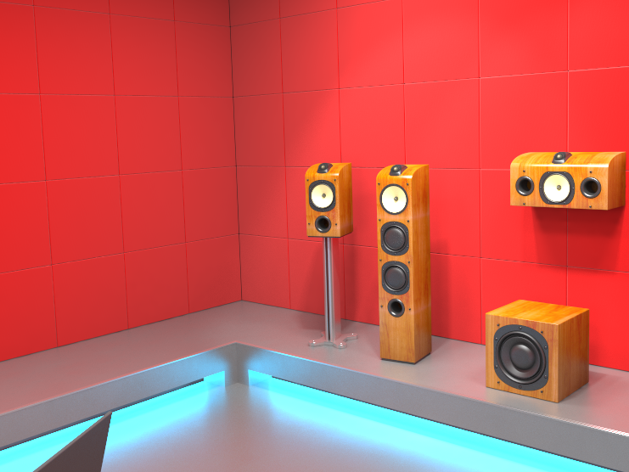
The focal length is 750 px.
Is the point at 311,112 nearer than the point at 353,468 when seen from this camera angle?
No

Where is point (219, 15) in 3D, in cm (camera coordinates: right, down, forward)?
(-67, -156, 527)

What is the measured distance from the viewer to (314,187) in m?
4.25

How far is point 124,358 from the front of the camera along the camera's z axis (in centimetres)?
426

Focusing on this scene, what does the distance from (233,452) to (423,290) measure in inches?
50.8

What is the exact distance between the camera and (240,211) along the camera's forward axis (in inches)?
217

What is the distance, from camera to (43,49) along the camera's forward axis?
4.32 m

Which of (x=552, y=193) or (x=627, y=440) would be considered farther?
(x=552, y=193)

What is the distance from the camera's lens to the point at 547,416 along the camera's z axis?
3226 millimetres

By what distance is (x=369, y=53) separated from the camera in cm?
457

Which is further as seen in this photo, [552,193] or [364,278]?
[364,278]

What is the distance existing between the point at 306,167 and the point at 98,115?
4.50 feet

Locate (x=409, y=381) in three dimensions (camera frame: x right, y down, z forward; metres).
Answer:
(0.47, 0.71, 3.72)

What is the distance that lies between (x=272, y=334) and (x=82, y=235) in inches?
51.4

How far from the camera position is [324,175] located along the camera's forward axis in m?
4.22

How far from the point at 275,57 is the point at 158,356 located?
2.16 metres

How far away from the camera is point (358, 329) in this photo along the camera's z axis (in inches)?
185

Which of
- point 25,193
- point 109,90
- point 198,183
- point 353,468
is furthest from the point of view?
point 198,183

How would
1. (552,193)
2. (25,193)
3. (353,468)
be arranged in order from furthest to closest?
(25,193), (552,193), (353,468)

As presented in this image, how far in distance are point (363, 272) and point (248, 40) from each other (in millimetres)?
1835

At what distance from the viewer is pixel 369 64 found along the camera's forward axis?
4579 mm

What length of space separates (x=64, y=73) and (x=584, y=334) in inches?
127

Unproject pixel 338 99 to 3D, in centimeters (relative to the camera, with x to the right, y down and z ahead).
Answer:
(15, -87, 478)
